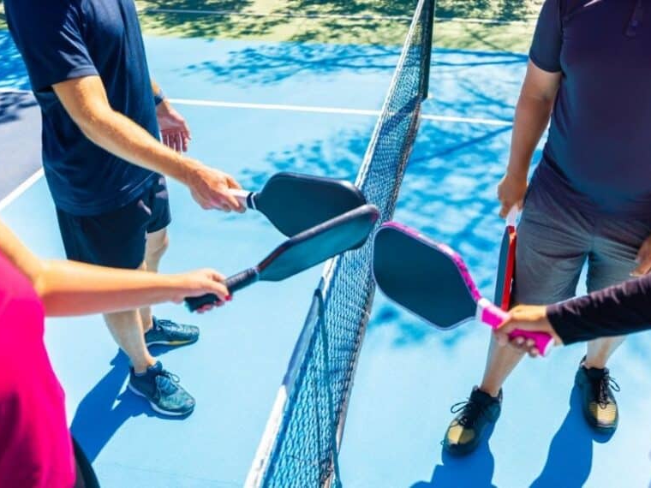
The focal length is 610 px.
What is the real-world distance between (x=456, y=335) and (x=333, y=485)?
4.17 feet

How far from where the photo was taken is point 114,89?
258 cm

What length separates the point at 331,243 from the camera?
2.09 meters

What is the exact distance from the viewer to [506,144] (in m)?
5.55

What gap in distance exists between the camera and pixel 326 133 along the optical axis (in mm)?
5794

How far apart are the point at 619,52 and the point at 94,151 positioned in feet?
6.84

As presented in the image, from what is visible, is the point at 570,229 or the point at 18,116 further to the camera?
the point at 18,116

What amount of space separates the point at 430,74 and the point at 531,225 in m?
4.56

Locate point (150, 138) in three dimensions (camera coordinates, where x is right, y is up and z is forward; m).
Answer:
(-0.68, 0.41, 2.41)

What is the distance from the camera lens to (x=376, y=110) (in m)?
6.12

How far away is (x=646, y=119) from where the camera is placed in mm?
2183

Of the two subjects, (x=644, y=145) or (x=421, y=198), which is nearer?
(x=644, y=145)

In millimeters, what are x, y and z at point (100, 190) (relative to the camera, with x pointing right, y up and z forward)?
(-981, 234, 2700)

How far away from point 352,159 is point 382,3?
4771 mm

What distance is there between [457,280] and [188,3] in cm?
876

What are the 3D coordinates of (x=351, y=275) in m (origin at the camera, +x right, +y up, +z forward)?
(0.15, -0.17, 3.42)

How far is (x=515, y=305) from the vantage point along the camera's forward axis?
9.41 ft

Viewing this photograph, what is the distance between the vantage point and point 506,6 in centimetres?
884

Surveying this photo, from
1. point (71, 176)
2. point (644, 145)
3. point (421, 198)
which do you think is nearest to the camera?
point (644, 145)

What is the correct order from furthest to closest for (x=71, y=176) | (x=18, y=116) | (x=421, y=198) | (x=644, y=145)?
1. (x=18, y=116)
2. (x=421, y=198)
3. (x=71, y=176)
4. (x=644, y=145)

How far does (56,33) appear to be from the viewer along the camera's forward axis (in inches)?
87.6

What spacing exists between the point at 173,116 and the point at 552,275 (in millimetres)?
2158

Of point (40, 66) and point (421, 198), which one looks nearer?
point (40, 66)
